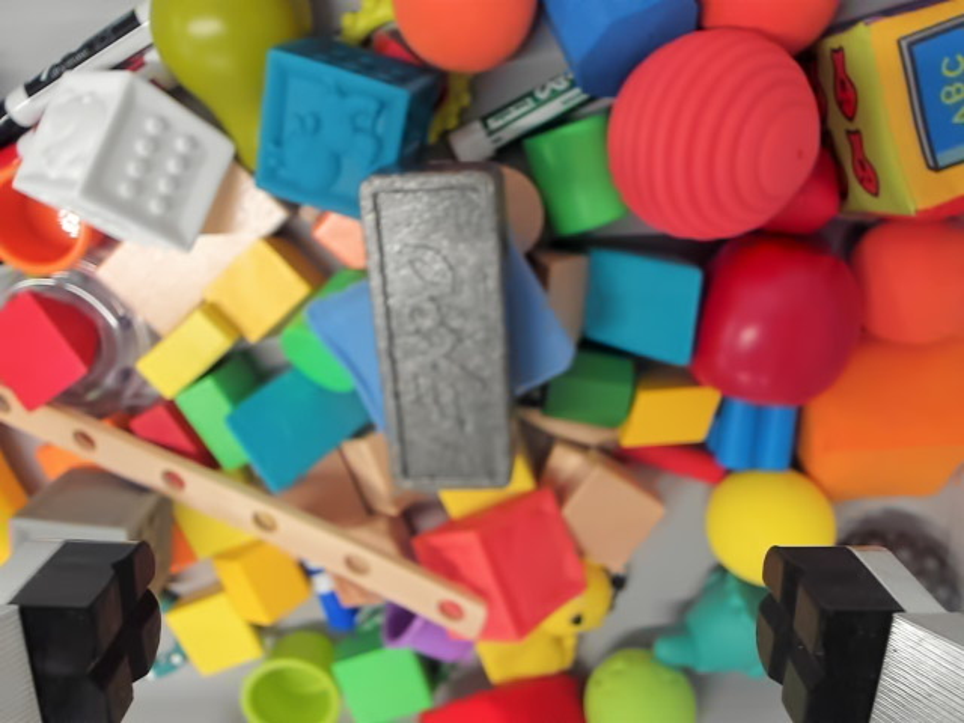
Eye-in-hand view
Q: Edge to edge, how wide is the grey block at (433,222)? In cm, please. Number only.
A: 4.9
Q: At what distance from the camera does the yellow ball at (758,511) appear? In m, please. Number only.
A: 0.380
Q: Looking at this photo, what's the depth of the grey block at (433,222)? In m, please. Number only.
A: 0.276
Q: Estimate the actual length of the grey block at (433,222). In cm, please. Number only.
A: 12.5
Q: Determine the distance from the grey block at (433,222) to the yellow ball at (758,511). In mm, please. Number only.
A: 223
